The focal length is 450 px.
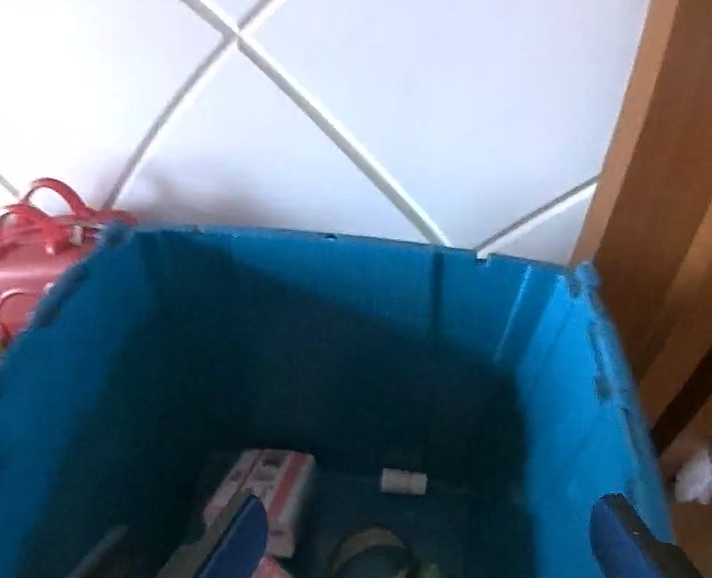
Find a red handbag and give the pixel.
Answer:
[30, 262]

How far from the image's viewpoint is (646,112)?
0.328 meters

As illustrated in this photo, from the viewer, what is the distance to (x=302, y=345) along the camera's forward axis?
38.3cm

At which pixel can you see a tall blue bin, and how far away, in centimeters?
[74,371], 28.0 centimeters

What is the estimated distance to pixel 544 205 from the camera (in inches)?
19.96

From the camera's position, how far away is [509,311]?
1.083 ft

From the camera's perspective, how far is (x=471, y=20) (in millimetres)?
394

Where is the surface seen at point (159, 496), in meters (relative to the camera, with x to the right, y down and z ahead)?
(-0.197, 0.185, 0.368)

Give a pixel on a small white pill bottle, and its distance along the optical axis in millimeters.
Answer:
[402, 482], 431 millimeters

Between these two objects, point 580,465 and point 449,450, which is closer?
point 580,465

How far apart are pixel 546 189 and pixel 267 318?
13.79 inches

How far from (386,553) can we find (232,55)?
1.762ft

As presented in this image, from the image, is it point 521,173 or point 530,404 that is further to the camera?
point 521,173

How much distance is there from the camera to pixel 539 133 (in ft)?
1.493

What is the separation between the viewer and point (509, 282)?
12.49 inches

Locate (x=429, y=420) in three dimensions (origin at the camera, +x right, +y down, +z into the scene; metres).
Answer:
(0.069, 0.124, 0.410)

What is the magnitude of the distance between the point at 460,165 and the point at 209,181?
301mm

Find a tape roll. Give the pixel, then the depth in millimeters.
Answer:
(369, 568), 357 millimeters

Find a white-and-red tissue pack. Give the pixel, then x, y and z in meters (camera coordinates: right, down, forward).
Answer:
(267,487), at (-0.086, 0.176, 0.376)

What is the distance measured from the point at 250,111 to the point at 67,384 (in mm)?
343

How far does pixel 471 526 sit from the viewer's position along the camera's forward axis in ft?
1.249

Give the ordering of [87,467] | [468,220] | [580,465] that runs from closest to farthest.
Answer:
1. [580,465]
2. [87,467]
3. [468,220]
